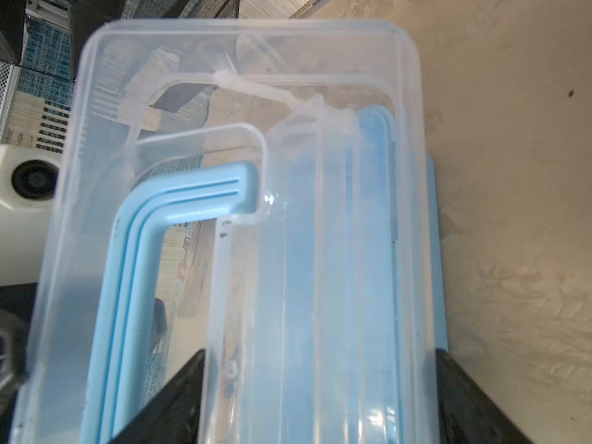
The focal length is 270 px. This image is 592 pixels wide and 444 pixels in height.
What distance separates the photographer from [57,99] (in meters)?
0.627

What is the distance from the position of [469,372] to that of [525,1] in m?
0.238

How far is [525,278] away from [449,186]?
0.075 meters

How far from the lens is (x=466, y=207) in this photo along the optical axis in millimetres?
185

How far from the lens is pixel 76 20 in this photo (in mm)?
329

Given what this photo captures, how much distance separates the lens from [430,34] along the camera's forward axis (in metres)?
0.226

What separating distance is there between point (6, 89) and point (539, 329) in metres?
0.861

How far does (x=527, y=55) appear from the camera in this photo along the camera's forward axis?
165 millimetres

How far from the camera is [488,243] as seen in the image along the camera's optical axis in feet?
0.564

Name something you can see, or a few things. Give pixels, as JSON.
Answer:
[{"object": "blue handle", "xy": [171, 209]}]

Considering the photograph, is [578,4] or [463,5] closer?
[578,4]

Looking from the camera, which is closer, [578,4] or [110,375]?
[110,375]

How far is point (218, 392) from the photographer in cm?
10.3

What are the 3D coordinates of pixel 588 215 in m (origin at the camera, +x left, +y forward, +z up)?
(-0.159, 0.134, 0.004)

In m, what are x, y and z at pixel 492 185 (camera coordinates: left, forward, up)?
(-0.134, 0.174, 0.024)

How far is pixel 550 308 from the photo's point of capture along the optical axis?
0.470 ft

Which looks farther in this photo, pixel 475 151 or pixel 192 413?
pixel 475 151

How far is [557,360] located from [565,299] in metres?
0.031
